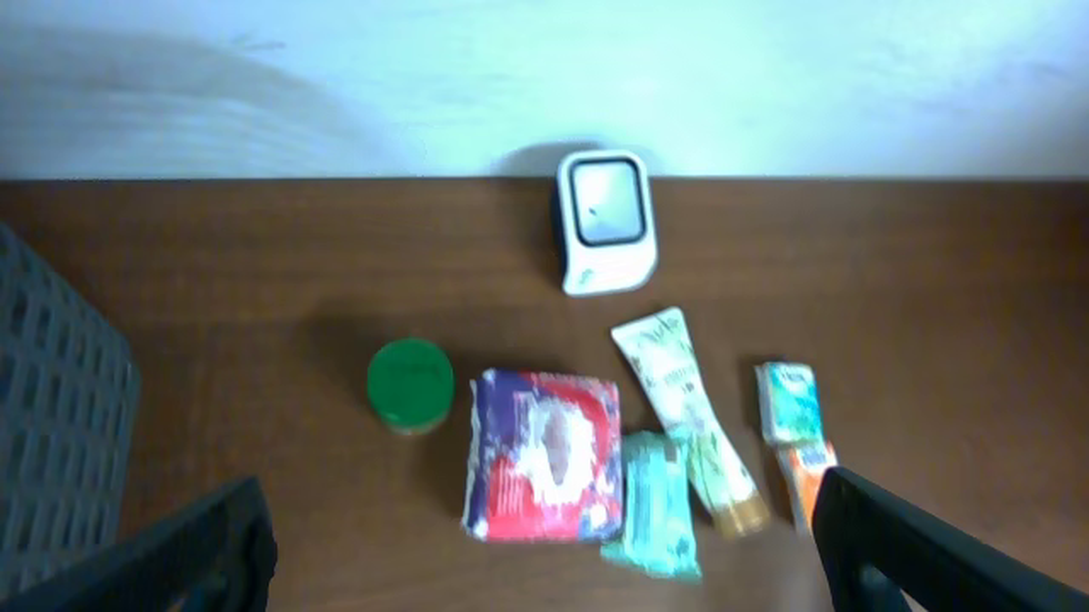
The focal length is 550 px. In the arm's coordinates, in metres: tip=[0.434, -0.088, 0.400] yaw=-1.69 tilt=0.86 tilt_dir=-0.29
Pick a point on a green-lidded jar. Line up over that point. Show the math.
Green-lidded jar: pixel (410, 373)
Going straight down, the gripper lands at: (454, 523)
Offset right in the picture ≈ -0.044 m
Offset up in the picture ≈ 0.109 m
Picture right, in the arm's axes = (cos(yaw), sin(yaw)) = (cos(-1.69), sin(-1.69)) = (-0.119, -0.993)
Picture up, in the arm's axes = (-sin(yaw), cos(yaw)) = (0.993, -0.119)
Move = offset right × picture right + offset up × picture up = -0.044 × (-0.119, -0.993) + 0.109 × (0.993, -0.119) = (0.113, 0.031) m
New position = tip + move = (0.434, -0.088) + (0.113, 0.031) = (0.547, -0.057) m
Distance to move = √(0.113² + 0.031²) = 0.117 m
Already lined up (within 0.02 m)? 0.117 ≥ 0.02, so no
